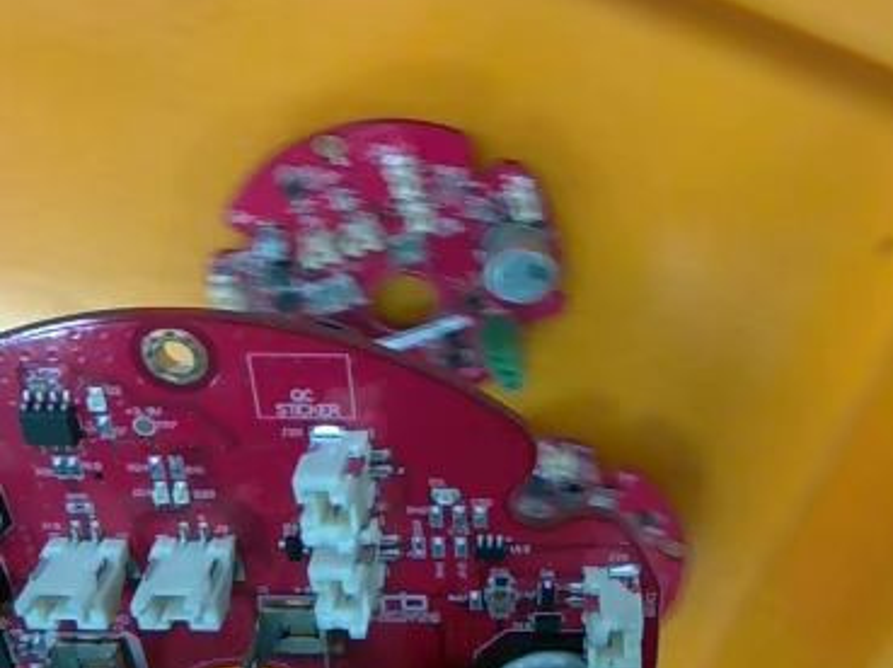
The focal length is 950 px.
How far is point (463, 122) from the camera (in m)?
0.250
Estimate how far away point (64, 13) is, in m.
0.230
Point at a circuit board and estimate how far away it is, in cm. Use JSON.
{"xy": [332, 223], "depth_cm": 24.5}
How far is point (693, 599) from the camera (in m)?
0.328
